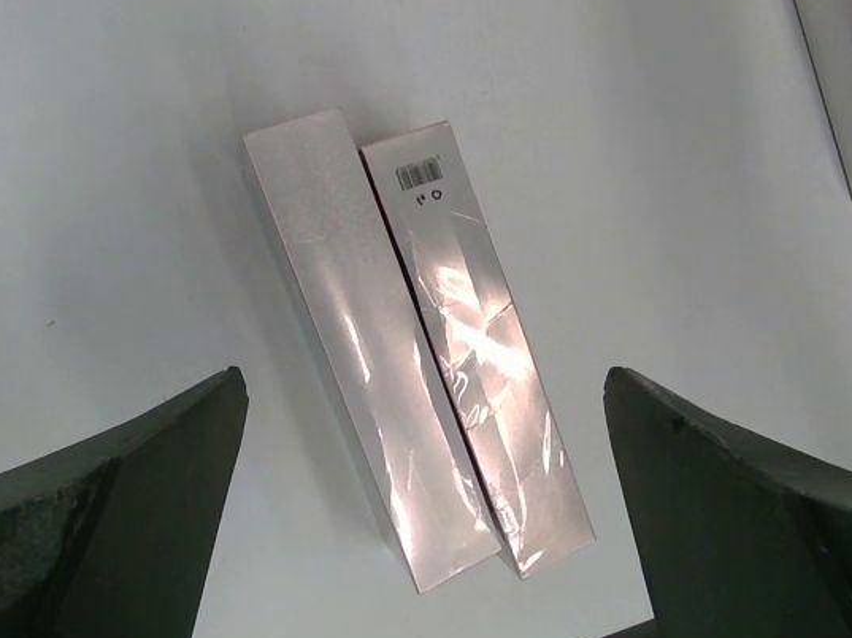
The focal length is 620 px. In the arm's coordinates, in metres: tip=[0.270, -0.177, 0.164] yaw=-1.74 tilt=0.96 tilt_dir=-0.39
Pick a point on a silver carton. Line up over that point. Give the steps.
Silver carton: at (346, 337)
Spot straight below the gripper: (352, 366)
Error right in the image ~ -0.003 m
Error up in the image ~ 0.012 m
Image right, in the arm's axes = (cos(yaw), sin(yaw)) = (cos(-1.74), sin(-1.74)) = (-0.168, -0.986)
Image up, in the arm's axes = (-sin(yaw), cos(yaw)) = (0.986, -0.168)
Move = error right * image right + error up * image up = -0.003 * (-0.168, -0.986) + 0.012 * (0.986, -0.168) = (0.012, 0.001) m
Goal = tip + move = (0.270, -0.177) + (0.012, 0.001) = (0.282, -0.176) m
Length of the move = sqrt(0.012**2 + 0.001**2) = 0.012 m
Lined up before moving (within 0.02 m)? 0.012 < 0.02, so yes
